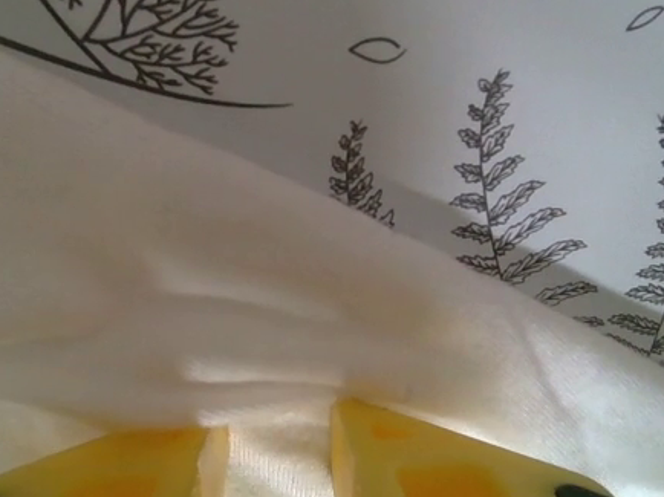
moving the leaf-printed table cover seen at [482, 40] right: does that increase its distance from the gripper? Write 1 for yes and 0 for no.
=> 1
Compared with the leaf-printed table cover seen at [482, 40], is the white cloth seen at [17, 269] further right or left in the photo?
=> Left
